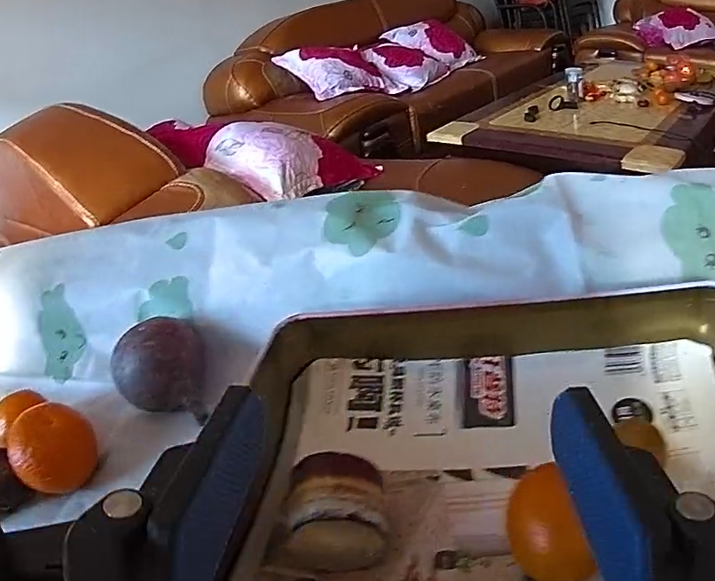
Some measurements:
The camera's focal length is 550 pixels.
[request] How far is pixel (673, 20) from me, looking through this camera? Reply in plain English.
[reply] The estimated depth of pixel (673, 20) from the camera is 2.653 meters.
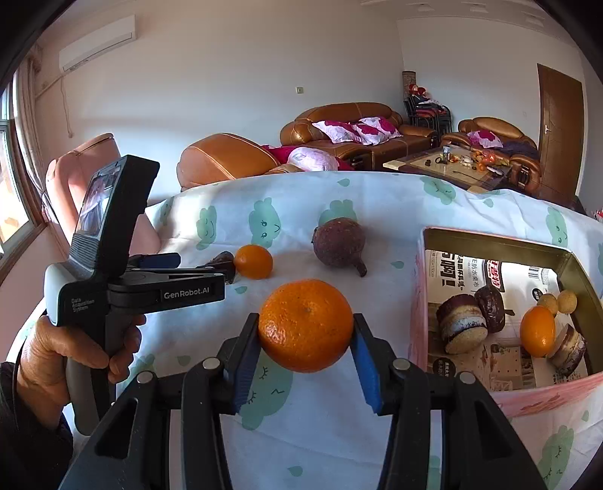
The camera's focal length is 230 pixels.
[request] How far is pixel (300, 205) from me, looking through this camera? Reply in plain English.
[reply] The estimated depth of pixel (300, 205) from the camera is 0.259 meters.
